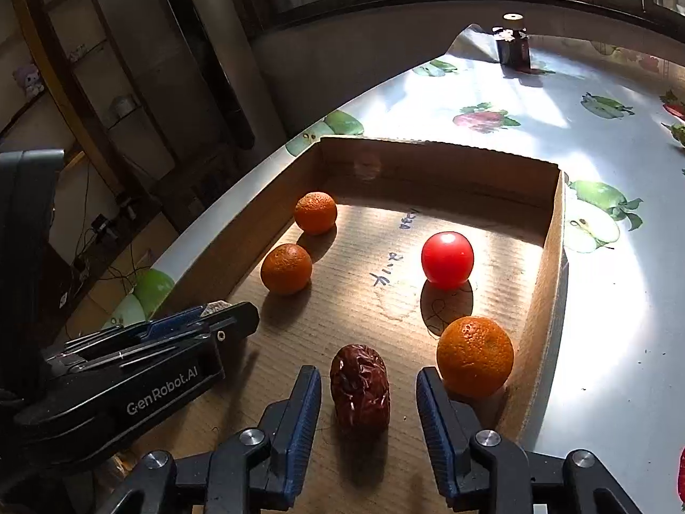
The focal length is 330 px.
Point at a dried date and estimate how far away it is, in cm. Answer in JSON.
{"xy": [359, 392], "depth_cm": 13.1}
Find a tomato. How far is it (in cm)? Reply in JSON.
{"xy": [447, 260], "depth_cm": 16.6}
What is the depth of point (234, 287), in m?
0.229
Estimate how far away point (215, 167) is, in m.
1.267
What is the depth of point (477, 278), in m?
0.182
